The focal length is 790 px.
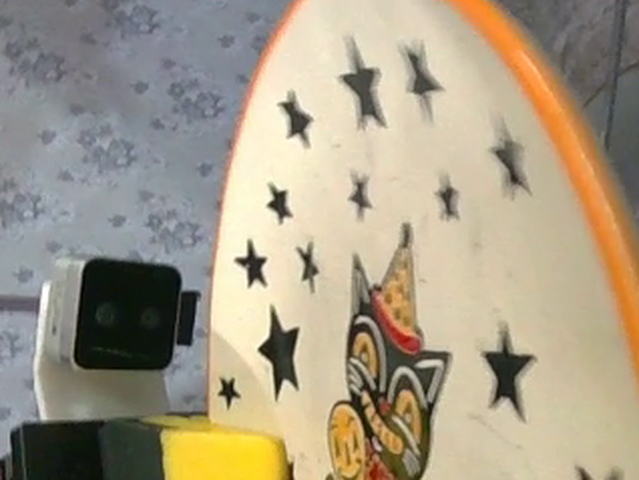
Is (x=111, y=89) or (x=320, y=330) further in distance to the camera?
(x=111, y=89)

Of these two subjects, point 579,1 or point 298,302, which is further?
point 579,1

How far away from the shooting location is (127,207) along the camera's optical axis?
2.308ft

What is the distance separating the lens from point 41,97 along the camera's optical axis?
0.683m

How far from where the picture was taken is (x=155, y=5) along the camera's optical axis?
27.92 inches

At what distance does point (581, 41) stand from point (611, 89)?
94mm

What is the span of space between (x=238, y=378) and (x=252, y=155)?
0.073 metres

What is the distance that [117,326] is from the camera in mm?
299

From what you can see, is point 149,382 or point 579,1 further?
point 579,1

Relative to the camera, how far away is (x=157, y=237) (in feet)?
2.332

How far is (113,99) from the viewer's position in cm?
70.0

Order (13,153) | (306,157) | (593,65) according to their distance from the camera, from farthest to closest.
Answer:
(13,153) → (593,65) → (306,157)

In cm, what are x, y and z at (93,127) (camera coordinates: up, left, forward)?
(9.3, 18.8, 69.5)

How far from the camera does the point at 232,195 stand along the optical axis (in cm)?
24.0

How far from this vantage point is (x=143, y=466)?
246 mm

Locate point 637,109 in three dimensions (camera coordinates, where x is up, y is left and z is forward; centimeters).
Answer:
(7.8, -19.0, 45.3)

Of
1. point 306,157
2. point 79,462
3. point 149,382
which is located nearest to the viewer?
point 306,157

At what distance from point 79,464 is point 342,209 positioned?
0.496 feet

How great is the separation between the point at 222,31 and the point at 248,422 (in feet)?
1.770

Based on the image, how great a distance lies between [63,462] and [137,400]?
39 mm

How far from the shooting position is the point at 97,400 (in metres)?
0.294

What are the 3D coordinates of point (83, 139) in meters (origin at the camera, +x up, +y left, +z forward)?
(0.083, 0.195, 0.693)

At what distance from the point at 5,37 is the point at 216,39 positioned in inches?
6.64
